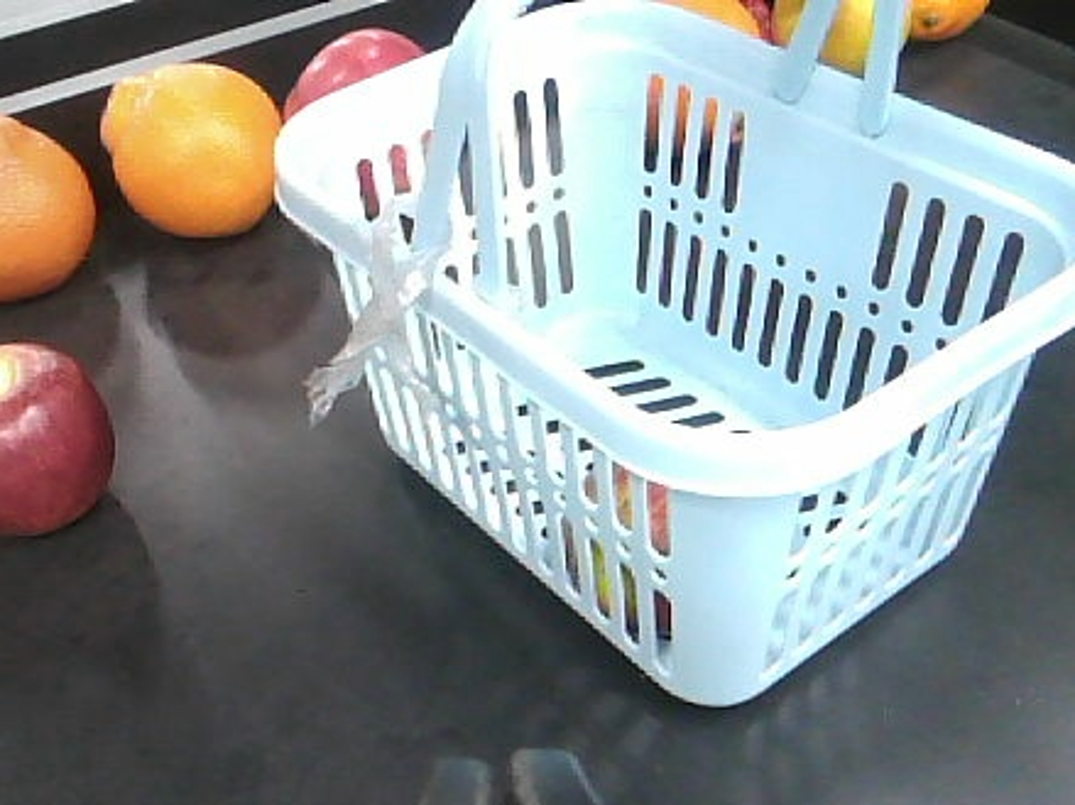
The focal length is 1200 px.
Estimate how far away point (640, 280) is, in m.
0.59
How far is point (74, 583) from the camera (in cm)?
51.8
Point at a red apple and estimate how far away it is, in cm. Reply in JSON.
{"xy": [13, 426], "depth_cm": 49.9}
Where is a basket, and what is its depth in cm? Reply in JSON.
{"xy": [704, 304], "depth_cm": 56.1}
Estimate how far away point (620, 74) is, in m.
0.53
